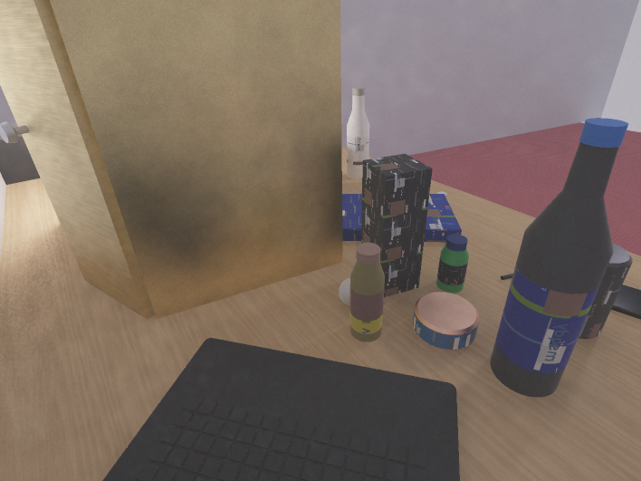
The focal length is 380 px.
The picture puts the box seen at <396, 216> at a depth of 52 centimeters.
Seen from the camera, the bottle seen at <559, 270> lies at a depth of 35 centimeters.
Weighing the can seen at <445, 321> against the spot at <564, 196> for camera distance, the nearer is the spot at <564, 196>.
